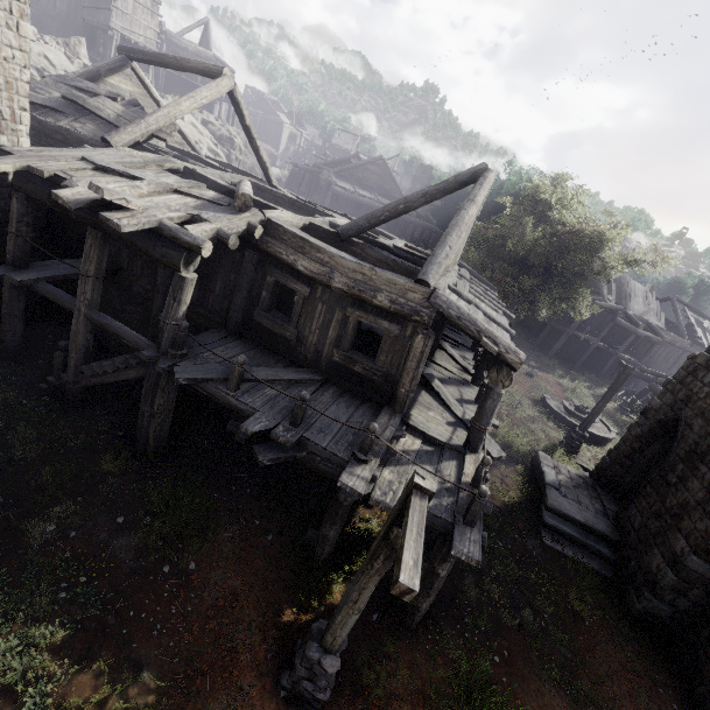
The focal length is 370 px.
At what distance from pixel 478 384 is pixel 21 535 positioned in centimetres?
1223

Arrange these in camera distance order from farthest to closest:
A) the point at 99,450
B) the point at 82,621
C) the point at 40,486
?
the point at 99,450, the point at 40,486, the point at 82,621

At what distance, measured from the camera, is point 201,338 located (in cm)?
910

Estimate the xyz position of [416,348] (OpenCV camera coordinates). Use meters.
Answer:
(1.40, -0.17, 8.47)

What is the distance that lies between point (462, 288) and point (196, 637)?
10.1 metres

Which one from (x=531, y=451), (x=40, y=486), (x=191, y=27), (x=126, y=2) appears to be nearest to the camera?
(x=40, y=486)

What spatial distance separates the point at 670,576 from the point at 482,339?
27.4 feet

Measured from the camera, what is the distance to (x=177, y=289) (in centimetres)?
756

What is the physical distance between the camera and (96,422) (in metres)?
9.12

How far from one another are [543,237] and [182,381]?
20.7m

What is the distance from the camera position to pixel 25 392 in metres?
9.05

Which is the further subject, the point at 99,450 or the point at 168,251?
the point at 99,450

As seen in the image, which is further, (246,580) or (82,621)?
(246,580)

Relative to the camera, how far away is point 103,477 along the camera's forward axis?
805 cm

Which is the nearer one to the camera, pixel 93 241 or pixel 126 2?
pixel 93 241

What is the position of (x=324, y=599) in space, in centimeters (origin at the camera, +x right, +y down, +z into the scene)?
(-63, 506, 772)

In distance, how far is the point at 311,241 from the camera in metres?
8.75

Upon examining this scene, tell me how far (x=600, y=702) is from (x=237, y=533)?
872cm

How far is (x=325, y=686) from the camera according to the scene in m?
5.79

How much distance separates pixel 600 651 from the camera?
30.6ft

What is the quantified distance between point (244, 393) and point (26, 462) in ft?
15.4

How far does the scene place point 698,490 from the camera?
10.2m

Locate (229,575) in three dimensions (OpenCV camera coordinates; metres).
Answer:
(-2.45, 4.28, 7.24)
